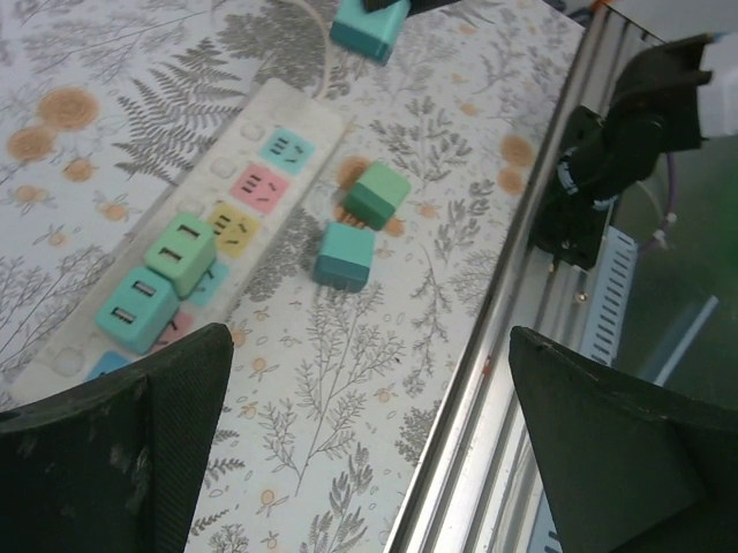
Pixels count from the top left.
Suppose someone exchanges the positions of the teal plug at pixel [364, 33] and the white power strip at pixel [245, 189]; where would the teal plug at pixel [364, 33] sit relative to the white power strip in the photo, left or right?
=> Left.
Which is horizontally closer to the right edge of the image, the white power strip or the teal plug at pixel [364, 33]?
=> The teal plug.
If this photo were flipped upside down, would the teal plug at pixel [364, 33] appear above the white power strip?
=> No.
